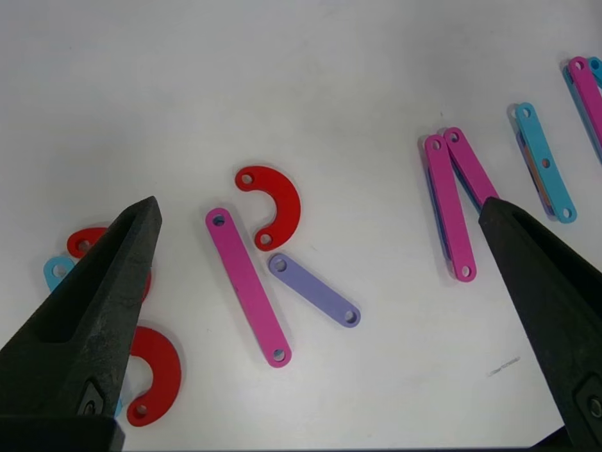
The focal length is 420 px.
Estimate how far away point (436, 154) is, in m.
0.360
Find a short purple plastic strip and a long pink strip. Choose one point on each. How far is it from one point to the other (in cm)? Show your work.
Short purple plastic strip: pixel (291, 273), depth ≈ 32.8 cm
Long pink strip: pixel (447, 203), depth ≈ 35.7 cm
Difference across the image ≈ 14.7 cm
Depth difference = 35.7 − 32.8 = 2.9 cm
Total distance = √(difference across the image² + depth difference²) = √(14.7² + 2.9²) = 15.0 cm
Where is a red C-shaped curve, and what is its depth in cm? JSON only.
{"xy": [257, 178], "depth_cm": 33.3}
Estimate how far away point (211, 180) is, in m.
0.329
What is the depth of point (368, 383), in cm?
33.7
